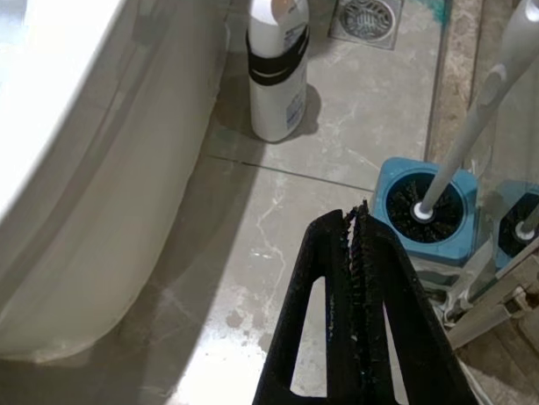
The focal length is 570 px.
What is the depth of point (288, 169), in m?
0.767
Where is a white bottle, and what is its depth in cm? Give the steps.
Location: (276, 47)
Edge pixels: (246, 47), (306, 49)
Apparent size = √((306 − 246)² + (49 − 47)²) = 60 px
Real size ≈ 6.7 cm
Depth = focal length × real size / apparent size = 570 × 6.7 / 60 = 63.6 cm
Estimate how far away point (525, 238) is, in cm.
41.3
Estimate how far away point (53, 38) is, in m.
0.343
